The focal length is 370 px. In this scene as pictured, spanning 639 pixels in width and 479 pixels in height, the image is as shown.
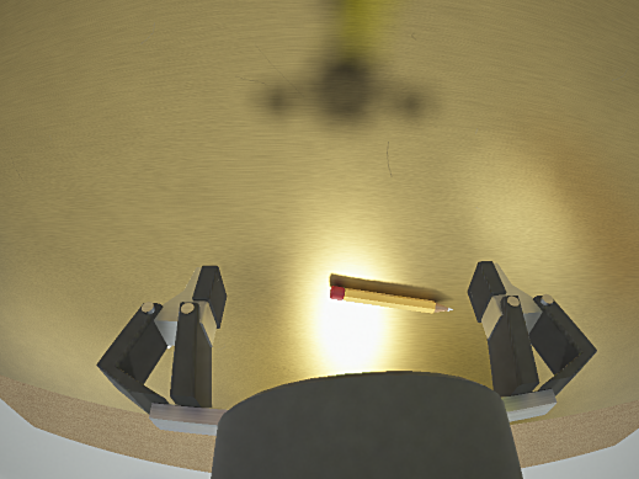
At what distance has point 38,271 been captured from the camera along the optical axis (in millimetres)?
288

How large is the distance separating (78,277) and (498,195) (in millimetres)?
353

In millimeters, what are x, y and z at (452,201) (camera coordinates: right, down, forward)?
(86, -25, 226)

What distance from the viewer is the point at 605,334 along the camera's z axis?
12.49 inches

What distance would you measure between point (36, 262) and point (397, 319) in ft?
1.12

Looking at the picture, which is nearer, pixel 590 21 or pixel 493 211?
pixel 590 21

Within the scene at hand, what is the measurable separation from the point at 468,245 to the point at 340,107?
0.440ft

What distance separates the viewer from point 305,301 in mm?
290

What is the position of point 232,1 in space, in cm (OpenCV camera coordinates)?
(-4.4, -12.1, 15.6)

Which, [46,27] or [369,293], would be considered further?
[369,293]

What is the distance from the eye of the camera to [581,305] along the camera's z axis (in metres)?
0.29

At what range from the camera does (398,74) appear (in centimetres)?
17.8

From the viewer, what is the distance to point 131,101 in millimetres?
189

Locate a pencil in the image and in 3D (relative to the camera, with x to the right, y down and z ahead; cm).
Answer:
[385,301], at (5.1, 4.7, 27.4)

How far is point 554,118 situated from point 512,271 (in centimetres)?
12.7

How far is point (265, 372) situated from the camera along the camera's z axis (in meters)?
0.36

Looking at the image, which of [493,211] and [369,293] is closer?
[493,211]

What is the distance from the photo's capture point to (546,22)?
148 millimetres
